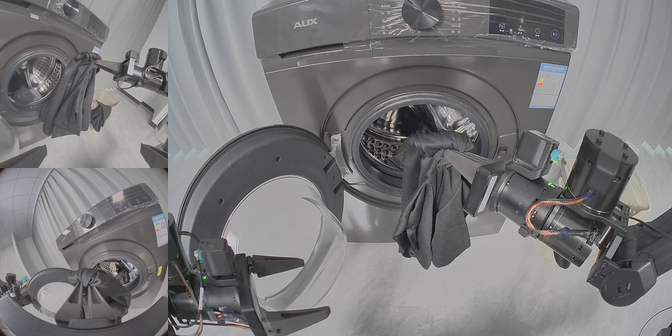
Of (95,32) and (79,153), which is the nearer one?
(95,32)

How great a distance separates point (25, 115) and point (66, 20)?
0.449 metres

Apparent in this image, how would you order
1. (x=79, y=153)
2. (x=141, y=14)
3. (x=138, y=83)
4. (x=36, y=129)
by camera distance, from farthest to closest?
(x=141, y=14) → (x=79, y=153) → (x=36, y=129) → (x=138, y=83)

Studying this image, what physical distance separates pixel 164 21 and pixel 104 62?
9.458 ft

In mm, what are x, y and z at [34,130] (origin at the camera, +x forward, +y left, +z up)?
(524, 303, -271)

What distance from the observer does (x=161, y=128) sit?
1636 mm

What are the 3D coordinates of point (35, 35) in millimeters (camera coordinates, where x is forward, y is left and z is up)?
(296, 157, 161)

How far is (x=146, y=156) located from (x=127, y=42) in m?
1.949

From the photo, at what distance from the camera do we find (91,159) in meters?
0.652

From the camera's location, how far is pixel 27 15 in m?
0.239

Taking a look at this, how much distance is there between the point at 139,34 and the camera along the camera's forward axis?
1760 millimetres

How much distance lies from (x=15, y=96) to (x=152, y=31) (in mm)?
2926

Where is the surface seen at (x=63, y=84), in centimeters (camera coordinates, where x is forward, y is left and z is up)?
(27.3, 5.7, -0.2)

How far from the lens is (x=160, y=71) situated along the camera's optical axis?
0.255 meters

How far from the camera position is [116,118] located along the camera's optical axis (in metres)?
1.351

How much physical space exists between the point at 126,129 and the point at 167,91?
1.151 metres

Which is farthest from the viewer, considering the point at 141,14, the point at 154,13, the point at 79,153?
the point at 154,13

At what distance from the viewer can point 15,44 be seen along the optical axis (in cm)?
26.6

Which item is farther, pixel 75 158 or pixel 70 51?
pixel 75 158

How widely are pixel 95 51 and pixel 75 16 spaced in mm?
247

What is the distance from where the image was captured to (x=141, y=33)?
1.775 metres

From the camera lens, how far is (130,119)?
4.877 ft

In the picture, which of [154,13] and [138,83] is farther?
[154,13]
